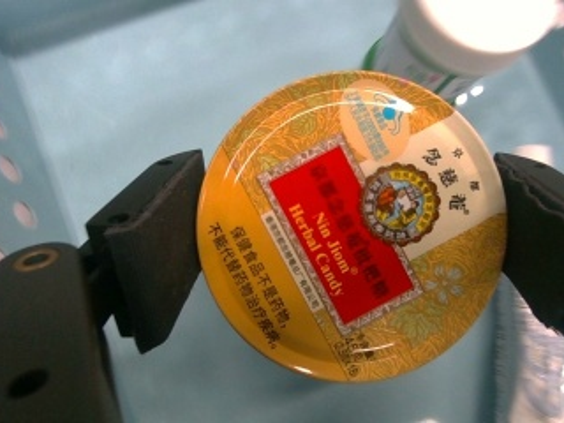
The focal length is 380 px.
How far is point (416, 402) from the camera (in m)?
0.136
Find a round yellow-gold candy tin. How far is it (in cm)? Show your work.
Pixel: (353, 222)
Edges: (243, 118), (461, 336)
Size in pixels = sqrt((461 - 243)^2 + (336 - 118)^2) = 308 px
Real size ≈ 6.4 cm
Distance = focal length * real size / size in pixels = 380 * 6.4 / 308 = 7.9 cm
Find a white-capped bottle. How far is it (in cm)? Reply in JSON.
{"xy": [466, 29], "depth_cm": 9.5}
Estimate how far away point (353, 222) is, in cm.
7.8
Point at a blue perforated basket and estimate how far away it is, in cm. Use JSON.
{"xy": [2, 177], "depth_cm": 11.0}
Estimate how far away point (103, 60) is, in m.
0.143
